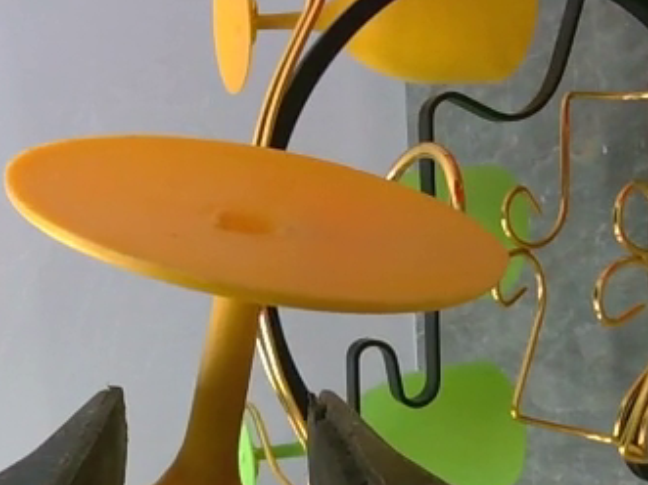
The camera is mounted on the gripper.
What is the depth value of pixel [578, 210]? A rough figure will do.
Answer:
0.58 meters
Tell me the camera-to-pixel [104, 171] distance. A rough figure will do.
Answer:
0.13 meters
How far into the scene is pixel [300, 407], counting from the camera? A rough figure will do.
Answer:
0.32 meters
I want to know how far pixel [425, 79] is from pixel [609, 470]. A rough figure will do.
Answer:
0.31 meters
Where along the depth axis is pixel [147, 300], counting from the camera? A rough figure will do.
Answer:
0.79 meters
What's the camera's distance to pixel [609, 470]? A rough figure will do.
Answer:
0.56 meters
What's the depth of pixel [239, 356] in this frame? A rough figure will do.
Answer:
0.13 meters
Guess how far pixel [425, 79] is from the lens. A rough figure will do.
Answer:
0.47 meters
